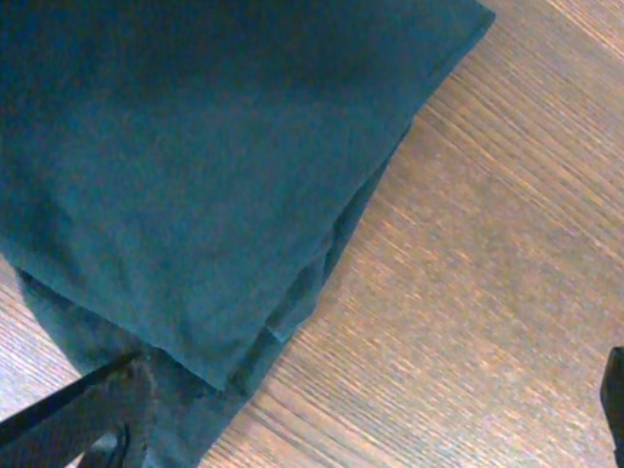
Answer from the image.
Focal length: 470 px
> By how much should the gripper move forward to bring its tips level with the dark green garment at pixel (167, 140)?
A) 13.3 centimetres B) 25.8 centimetres
A) 13.3 centimetres
> From the wrist cam's point of view, where is the dark green garment at pixel (167, 140) relative to the gripper's aim, horizontally and vertically?
A) left by 9.8 centimetres, up by 0.9 centimetres B) right by 9.8 centimetres, up by 0.9 centimetres
A) left by 9.8 centimetres, up by 0.9 centimetres
